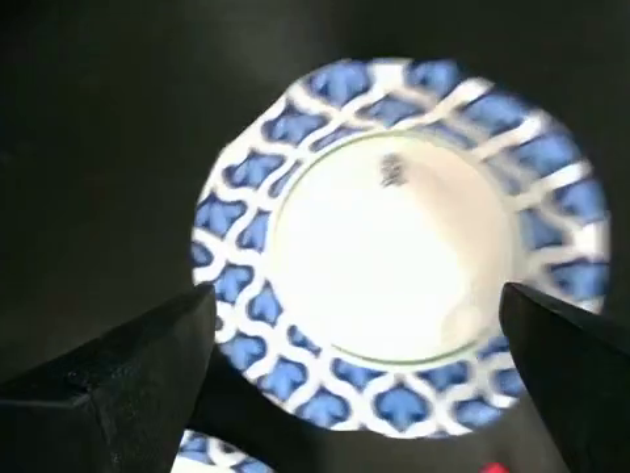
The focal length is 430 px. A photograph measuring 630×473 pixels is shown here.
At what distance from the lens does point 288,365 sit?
0.742 ft

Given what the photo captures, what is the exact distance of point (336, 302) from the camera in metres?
0.238

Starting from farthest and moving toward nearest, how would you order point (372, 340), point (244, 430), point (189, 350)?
1. point (244, 430)
2. point (372, 340)
3. point (189, 350)

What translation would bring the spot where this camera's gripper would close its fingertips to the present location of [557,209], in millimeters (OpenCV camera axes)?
(88, -30, 67)

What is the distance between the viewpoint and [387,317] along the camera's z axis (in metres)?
0.235

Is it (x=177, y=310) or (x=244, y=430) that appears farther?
(x=244, y=430)

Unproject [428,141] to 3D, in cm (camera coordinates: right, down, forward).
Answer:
(5.5, -4.6, 20.6)

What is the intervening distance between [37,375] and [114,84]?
20.1cm

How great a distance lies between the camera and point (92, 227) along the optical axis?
0.255m

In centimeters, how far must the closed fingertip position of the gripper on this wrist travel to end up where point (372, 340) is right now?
13.7

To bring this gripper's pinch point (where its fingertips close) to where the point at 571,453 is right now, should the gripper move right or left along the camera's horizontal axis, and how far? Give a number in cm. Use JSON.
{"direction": "right", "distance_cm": 3.7}

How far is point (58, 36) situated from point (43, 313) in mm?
169

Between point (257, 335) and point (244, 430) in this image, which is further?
point (244, 430)

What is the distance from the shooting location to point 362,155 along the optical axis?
0.707 feet

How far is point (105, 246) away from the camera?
25.8cm

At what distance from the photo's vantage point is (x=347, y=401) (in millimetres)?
225

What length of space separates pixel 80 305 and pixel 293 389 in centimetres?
15.1

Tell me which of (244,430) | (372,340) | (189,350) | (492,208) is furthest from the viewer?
(244,430)

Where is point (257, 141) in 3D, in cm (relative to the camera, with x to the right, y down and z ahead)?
(-2.4, -4.0, 18.1)

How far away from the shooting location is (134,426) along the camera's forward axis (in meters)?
0.068

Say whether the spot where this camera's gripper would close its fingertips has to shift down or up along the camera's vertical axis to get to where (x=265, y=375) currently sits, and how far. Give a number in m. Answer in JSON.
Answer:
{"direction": "down", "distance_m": 0.052}

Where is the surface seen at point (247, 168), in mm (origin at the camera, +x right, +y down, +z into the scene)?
(-29, -30, 189)

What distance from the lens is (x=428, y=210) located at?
0.218m

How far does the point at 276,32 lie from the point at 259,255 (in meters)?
0.110

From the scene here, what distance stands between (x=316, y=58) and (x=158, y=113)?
0.291ft

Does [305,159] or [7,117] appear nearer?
[305,159]
